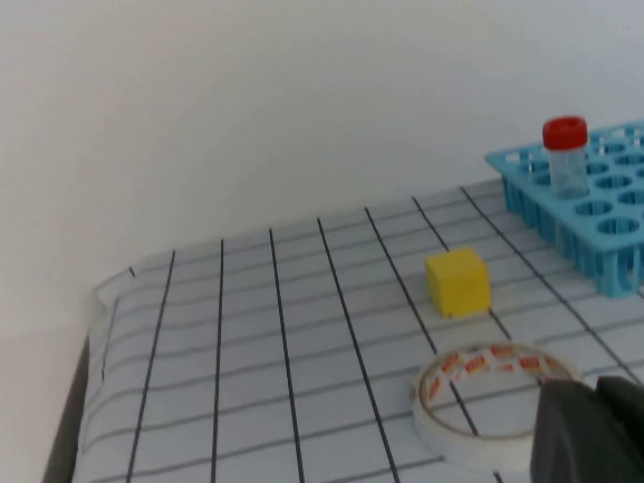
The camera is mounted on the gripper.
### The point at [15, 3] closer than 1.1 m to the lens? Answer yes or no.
Yes.

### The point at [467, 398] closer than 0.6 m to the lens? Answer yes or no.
Yes.

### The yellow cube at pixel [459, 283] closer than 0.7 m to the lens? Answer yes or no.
Yes.

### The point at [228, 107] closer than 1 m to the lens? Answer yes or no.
Yes.

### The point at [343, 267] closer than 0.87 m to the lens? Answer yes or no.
Yes.

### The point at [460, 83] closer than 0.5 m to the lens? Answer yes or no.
No.

